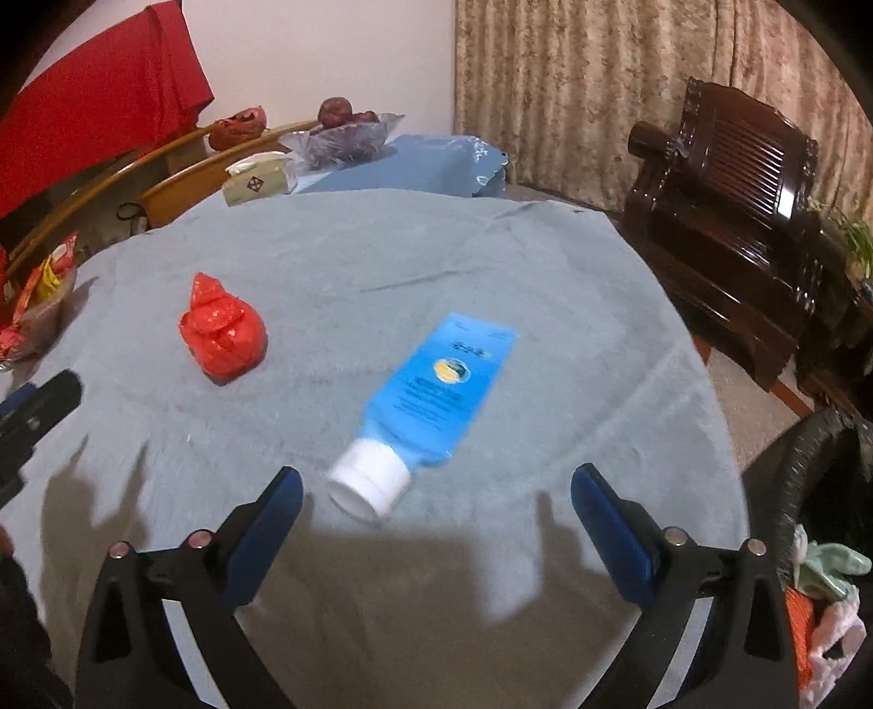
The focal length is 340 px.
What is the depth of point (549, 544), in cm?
11.7
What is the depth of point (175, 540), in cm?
11.6
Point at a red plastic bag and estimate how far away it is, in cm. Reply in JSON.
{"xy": [222, 331], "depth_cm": 17.0}
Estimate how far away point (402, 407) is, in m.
0.158
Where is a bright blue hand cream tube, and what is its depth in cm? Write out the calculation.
Pixel: (416, 419)
Edge pixels: (379, 390), (459, 440)
Span in pixels = √((459 − 379)² + (440 − 390)²) = 94 px
True span ≈ 4.6 cm
Distance = focal length × true span ÷ span in pixels = 340 × 4.6 ÷ 94 = 16.6 cm
